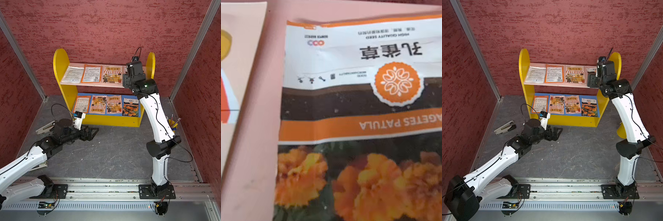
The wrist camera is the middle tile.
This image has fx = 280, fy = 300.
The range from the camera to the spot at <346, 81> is 14.2 cm.
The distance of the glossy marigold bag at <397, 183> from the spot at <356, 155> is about 2.0 cm.
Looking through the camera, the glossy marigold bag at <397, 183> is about 11.4 cm away.
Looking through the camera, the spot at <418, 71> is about 14.3 cm away.
